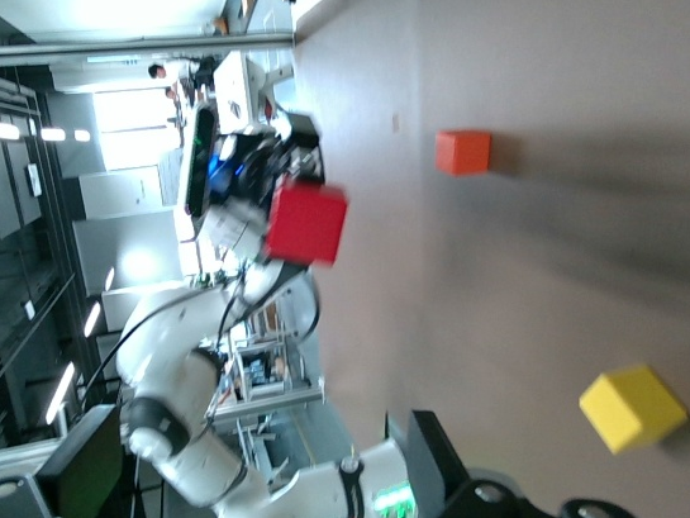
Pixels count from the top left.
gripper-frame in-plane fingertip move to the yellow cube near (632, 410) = 11.1 inches right, 4.1 inches down
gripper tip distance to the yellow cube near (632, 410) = 14.6 inches
